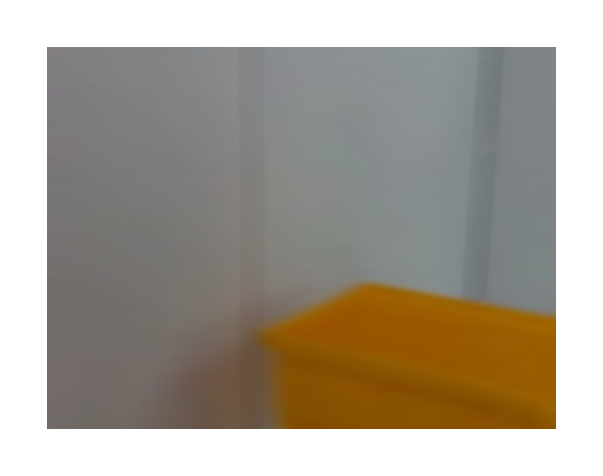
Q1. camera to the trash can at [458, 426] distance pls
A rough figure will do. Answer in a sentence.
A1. Looking through the camera, the trash can at [458, 426] is about 0.48 m away.

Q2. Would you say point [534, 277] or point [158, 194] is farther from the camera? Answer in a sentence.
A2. Of the two, point [534, 277] and point [158, 194], the farther is point [534, 277].

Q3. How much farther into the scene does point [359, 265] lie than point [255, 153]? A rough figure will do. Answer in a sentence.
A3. The camera's distance to point [359, 265] is greater than its distance to point [255, 153] by 0.15 m.

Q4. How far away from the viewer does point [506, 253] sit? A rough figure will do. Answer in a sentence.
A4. Along the camera's viewing axis, point [506, 253] is 0.95 m out.

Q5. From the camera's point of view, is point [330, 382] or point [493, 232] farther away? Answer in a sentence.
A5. Measured from the camera, the farther of point [493, 232] and point [330, 382] is point [493, 232].

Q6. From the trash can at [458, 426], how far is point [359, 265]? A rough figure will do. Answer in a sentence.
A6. From the trash can at [458, 426] to point [359, 265] it is 0.28 m.

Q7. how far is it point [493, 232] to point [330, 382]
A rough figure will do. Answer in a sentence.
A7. The estimated distance from point [330, 382] to point [493, 232] is 0.49 m.

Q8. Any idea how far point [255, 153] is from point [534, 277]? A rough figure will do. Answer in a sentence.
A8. The direct distance between point [255, 153] and point [534, 277] works out to 0.46 m.

